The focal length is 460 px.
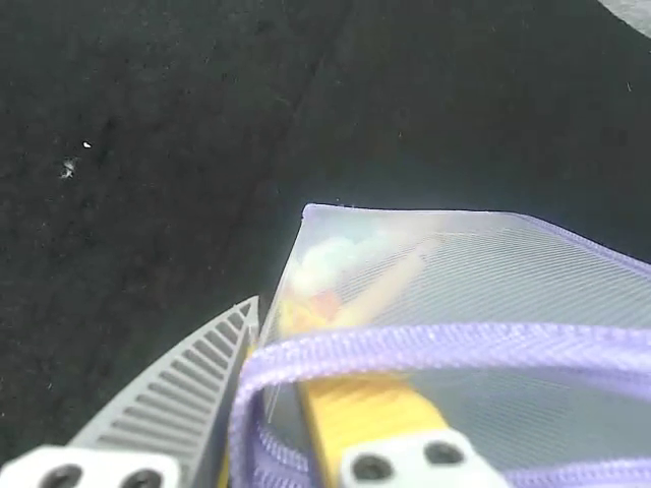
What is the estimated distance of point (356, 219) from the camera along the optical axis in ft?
0.729

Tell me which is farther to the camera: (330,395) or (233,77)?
(233,77)

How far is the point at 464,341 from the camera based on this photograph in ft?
0.302

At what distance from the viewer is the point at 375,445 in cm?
7.3

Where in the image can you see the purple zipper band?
(427,346)

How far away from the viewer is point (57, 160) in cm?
20.6

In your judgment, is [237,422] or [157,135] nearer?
[237,422]

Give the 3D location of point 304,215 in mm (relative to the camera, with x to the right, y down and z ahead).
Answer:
(-10, -14, 223)

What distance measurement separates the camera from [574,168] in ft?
0.815

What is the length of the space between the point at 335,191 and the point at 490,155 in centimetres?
8.5

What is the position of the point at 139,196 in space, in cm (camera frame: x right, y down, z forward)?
(-8.5, -2.2, 21.2)

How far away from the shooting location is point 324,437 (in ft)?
0.257

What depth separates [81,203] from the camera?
0.681 ft

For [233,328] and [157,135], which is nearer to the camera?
[233,328]

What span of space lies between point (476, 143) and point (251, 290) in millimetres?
138

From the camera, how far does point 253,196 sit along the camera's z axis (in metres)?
0.220

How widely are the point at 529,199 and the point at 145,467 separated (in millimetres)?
229
